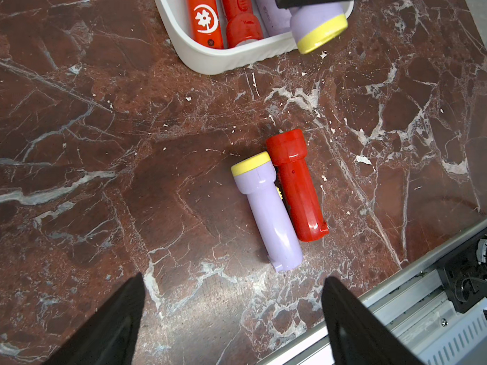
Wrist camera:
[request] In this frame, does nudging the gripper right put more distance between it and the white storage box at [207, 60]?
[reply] yes
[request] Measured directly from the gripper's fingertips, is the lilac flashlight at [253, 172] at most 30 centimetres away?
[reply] yes
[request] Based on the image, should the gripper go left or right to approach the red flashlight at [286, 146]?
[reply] right
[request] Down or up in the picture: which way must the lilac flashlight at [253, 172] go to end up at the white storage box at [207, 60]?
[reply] up
